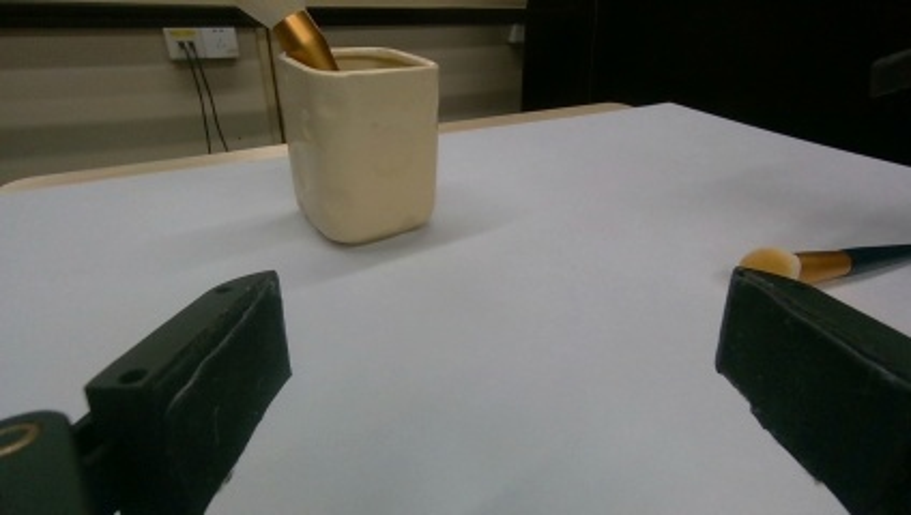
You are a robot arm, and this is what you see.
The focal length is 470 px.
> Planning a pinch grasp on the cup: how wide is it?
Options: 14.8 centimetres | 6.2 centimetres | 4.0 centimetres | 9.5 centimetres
9.5 centimetres
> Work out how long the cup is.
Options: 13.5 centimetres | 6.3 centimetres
13.5 centimetres
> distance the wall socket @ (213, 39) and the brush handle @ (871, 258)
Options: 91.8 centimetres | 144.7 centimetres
144.7 centimetres
